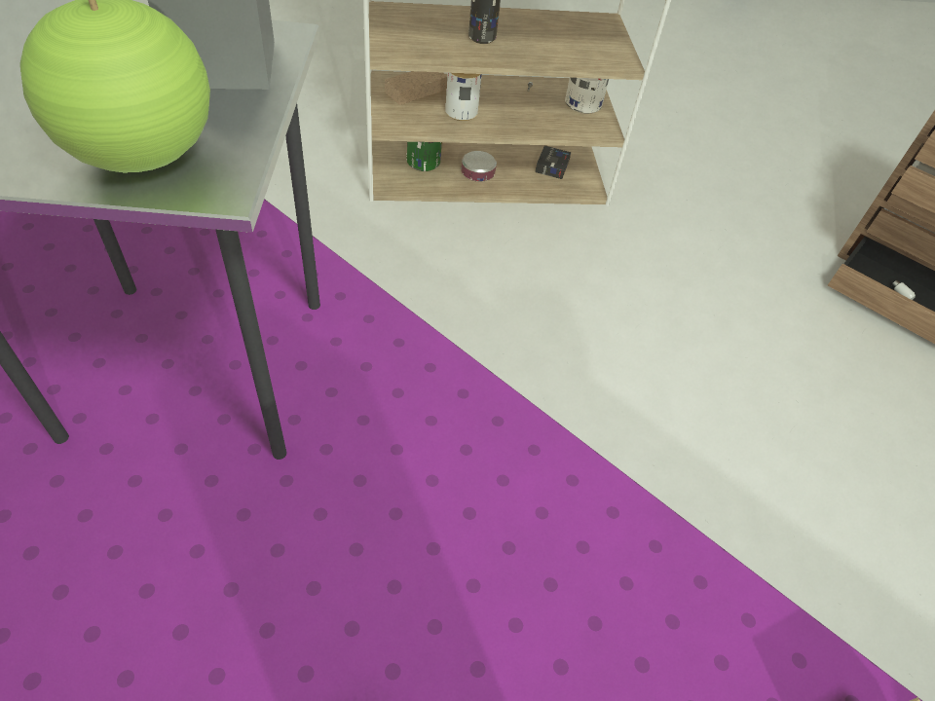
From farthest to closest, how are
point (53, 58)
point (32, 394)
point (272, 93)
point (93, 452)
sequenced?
1. point (93, 452)
2. point (32, 394)
3. point (272, 93)
4. point (53, 58)

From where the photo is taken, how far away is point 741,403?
4.482 feet

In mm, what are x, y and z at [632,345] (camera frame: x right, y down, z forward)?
(338, -11, 1438)

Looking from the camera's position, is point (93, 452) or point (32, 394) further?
point (93, 452)

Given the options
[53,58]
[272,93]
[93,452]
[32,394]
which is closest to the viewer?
[53,58]

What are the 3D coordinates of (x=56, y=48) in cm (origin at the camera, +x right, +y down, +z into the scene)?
(-14.2, -10.5, 24.3)

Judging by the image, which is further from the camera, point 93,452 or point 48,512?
point 93,452

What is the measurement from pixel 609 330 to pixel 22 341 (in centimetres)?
114.3

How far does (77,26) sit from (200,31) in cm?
7.4

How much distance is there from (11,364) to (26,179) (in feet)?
0.467

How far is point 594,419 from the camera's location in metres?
1.314

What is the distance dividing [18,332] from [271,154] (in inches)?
11.97

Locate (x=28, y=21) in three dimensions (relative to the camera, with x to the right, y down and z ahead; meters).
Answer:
(-0.223, -0.167, 0.357)

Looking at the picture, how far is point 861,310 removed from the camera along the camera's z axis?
1561mm

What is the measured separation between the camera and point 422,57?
142.4cm

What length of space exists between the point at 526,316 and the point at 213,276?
0.975 m

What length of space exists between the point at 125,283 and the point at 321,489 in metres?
0.223

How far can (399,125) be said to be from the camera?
1553 mm

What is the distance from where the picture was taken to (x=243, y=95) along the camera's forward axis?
1.087ft

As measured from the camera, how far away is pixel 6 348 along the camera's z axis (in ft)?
1.221

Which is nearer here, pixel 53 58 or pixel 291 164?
pixel 53 58

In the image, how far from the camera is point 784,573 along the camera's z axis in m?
1.150

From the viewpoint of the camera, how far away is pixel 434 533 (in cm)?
42.4
